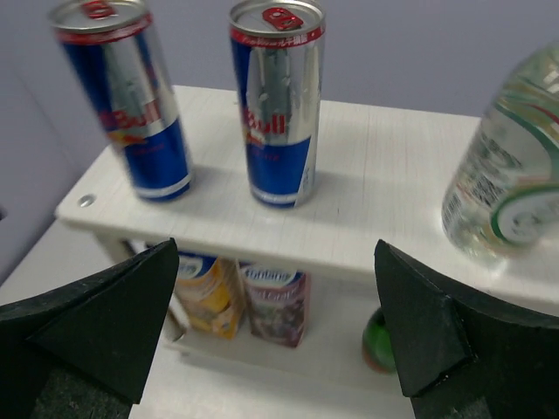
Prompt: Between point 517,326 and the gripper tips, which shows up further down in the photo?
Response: point 517,326

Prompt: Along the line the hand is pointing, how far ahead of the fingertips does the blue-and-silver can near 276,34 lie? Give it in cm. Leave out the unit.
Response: 9.2

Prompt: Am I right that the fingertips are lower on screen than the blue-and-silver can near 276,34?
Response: yes

